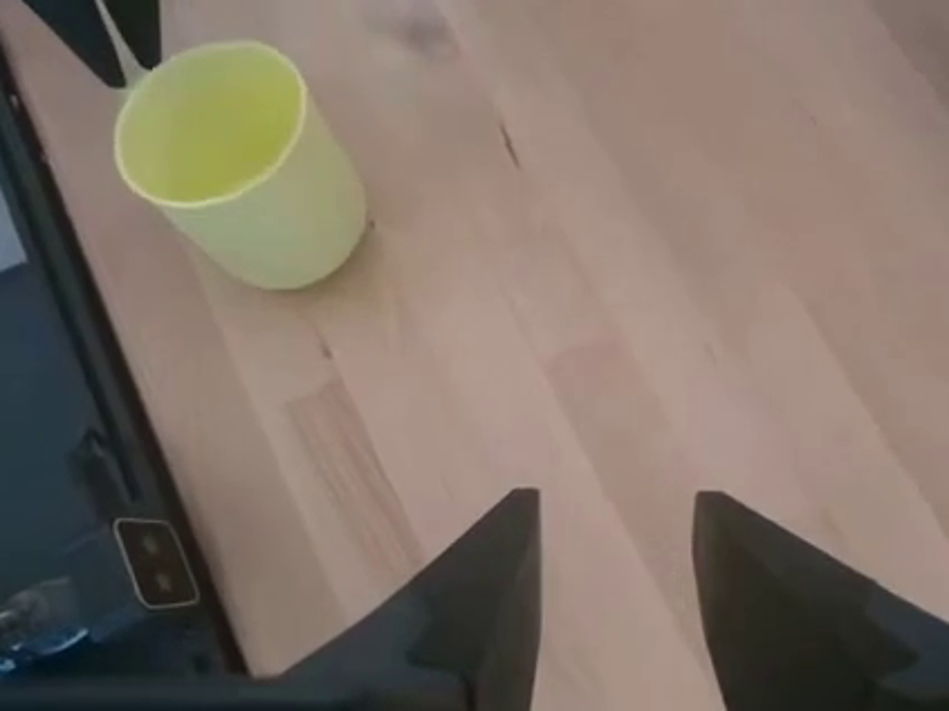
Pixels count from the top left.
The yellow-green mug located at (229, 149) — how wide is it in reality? 7.6 cm, roughly.
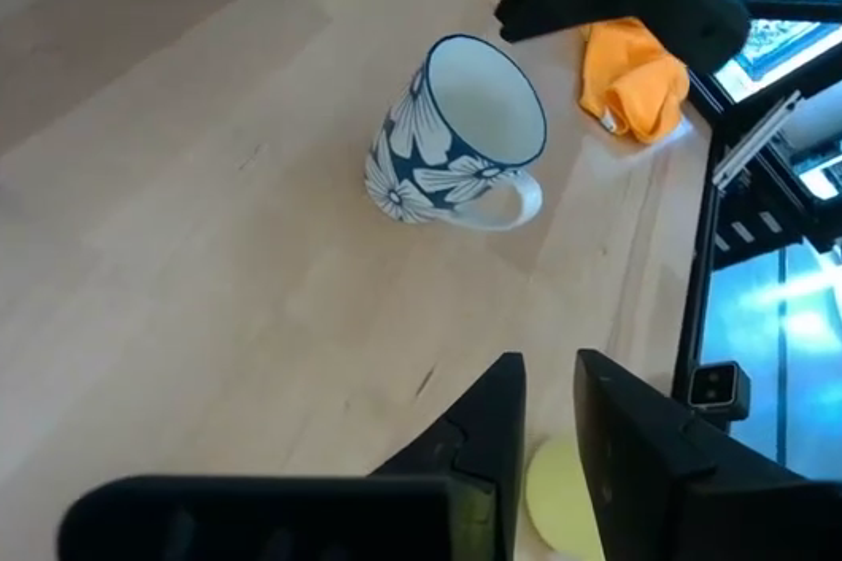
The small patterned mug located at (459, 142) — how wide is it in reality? 9.7 cm, roughly.
